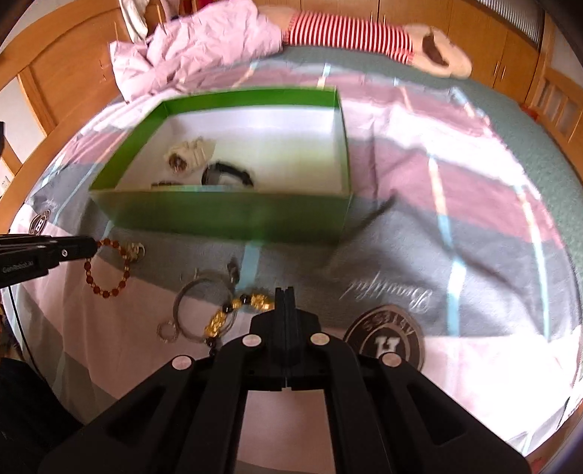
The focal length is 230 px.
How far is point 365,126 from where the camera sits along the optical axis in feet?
1.09

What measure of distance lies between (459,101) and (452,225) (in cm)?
46.9

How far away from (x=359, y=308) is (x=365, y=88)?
1.592 feet

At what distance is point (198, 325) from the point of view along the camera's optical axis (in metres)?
0.18

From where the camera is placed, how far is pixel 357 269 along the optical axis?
7.74 inches

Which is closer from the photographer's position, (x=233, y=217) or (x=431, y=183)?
(x=233, y=217)

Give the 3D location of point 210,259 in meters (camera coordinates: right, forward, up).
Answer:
(-0.079, 0.214, -0.022)

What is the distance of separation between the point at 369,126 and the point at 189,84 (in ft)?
1.54

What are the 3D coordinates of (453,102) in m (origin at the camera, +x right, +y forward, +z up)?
(0.440, 0.422, 0.358)

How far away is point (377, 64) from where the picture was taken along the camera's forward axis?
58.2 cm

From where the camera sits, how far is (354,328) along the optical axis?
0.18 meters

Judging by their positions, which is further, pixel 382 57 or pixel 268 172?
pixel 382 57

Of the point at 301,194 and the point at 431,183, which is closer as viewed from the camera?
the point at 301,194

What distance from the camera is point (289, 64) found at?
50.2cm

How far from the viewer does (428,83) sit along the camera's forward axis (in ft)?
1.71

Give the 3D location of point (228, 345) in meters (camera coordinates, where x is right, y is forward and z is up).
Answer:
(-0.023, 0.075, -0.040)

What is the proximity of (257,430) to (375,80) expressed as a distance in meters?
0.68

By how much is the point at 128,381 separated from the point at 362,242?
267 millimetres

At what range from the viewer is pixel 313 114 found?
300 millimetres

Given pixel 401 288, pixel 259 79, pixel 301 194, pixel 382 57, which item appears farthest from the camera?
pixel 382 57

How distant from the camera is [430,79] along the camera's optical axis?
1.827ft

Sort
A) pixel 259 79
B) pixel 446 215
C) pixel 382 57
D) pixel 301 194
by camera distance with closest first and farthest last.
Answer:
pixel 301 194, pixel 446 215, pixel 259 79, pixel 382 57

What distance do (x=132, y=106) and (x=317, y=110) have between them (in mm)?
475
